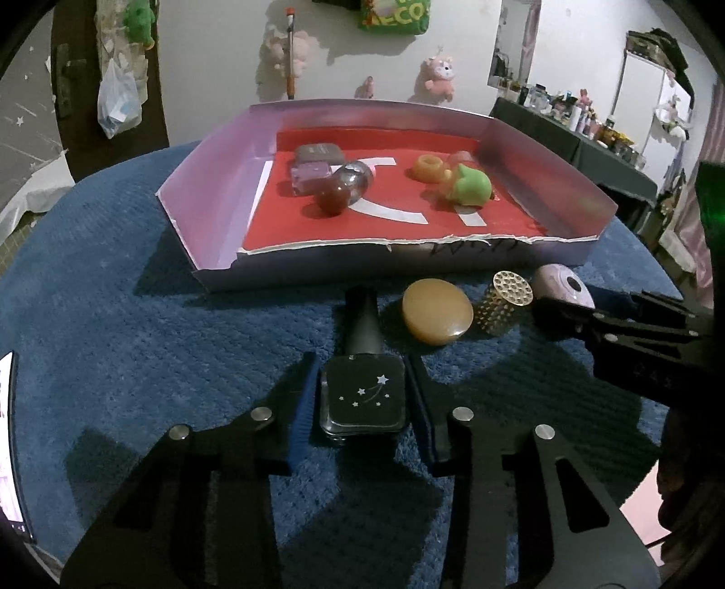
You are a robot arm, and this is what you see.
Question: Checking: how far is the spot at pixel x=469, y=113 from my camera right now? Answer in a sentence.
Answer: The camera sees the spot at pixel x=469, y=113 at a depth of 29.0 centimeters.

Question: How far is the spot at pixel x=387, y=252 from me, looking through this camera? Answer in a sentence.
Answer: Seen from the camera, the spot at pixel x=387, y=252 lies at a depth of 13.6 centimeters.

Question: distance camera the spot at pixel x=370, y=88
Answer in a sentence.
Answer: The camera's distance to the spot at pixel x=370, y=88 comes out to 111.9 centimeters.

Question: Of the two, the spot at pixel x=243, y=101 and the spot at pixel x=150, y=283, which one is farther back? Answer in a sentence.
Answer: Between the spot at pixel x=243, y=101 and the spot at pixel x=150, y=283, the greater distance from the camera belongs to the spot at pixel x=243, y=101.

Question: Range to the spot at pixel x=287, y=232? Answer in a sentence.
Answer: The camera sees the spot at pixel x=287, y=232 at a depth of 19.2 centimeters.

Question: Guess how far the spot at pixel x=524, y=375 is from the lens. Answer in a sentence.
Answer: Looking through the camera, the spot at pixel x=524, y=375 is about 12.9 centimeters away.

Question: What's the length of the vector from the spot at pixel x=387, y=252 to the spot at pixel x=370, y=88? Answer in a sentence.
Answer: The actual distance between the spot at pixel x=387, y=252 and the spot at pixel x=370, y=88 is close to 138.2 centimeters.

